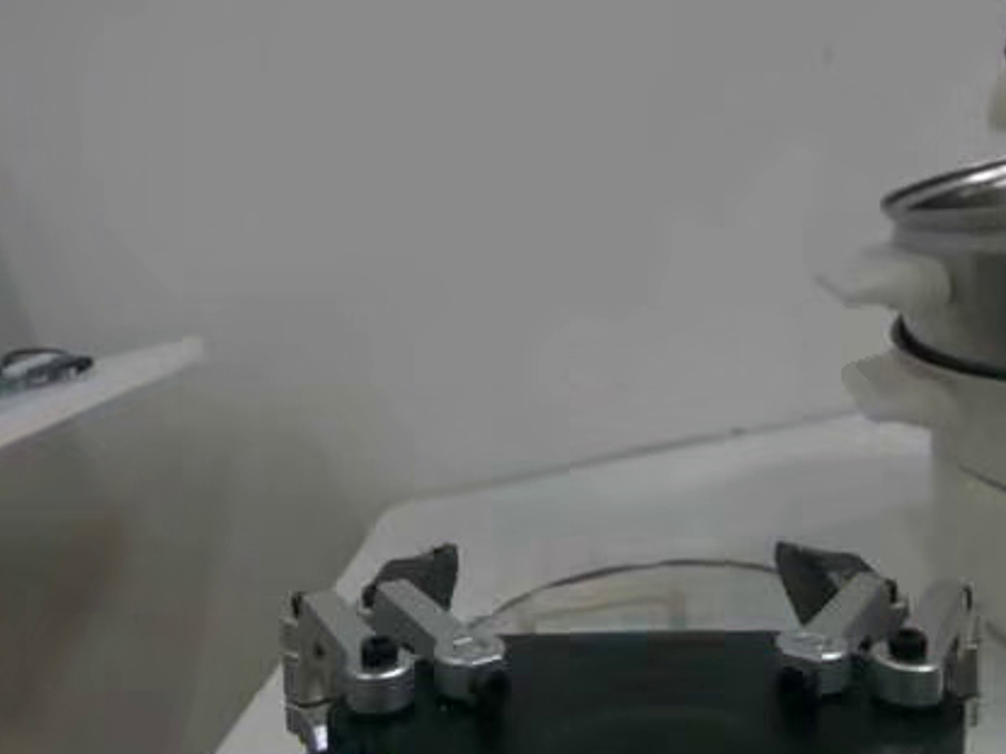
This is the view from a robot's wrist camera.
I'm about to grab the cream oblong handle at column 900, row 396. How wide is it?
3.0 cm
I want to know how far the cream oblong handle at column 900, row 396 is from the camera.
39.5 cm
